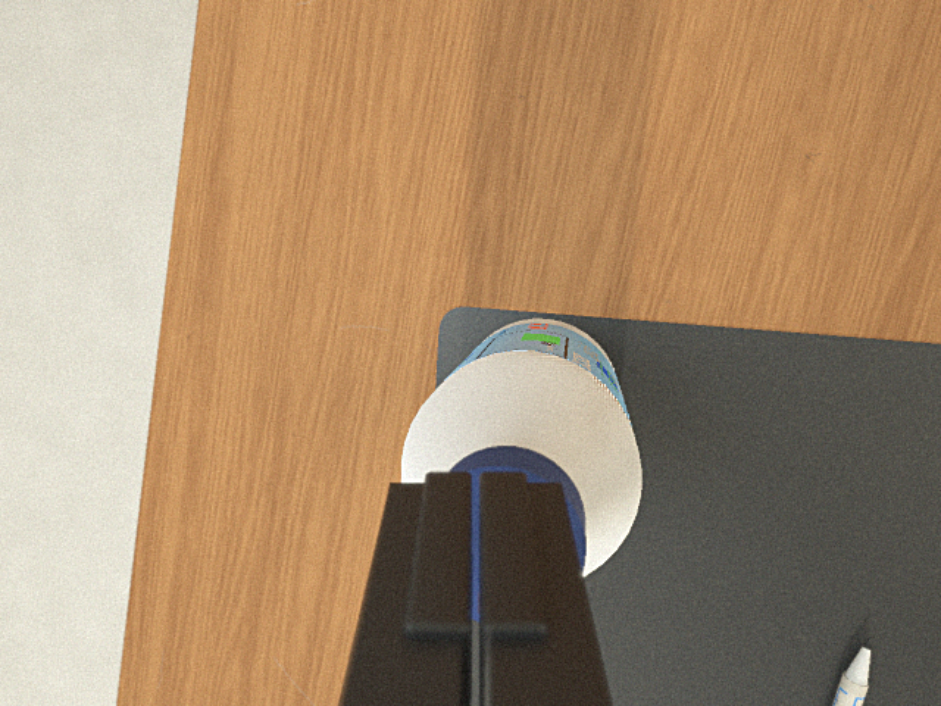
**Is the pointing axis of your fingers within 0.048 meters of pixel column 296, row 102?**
no

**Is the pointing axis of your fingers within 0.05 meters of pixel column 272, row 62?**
no

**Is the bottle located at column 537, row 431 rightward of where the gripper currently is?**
yes

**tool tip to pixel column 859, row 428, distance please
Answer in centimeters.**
18

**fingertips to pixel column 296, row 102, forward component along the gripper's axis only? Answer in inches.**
7

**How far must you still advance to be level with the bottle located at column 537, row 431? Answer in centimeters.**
4

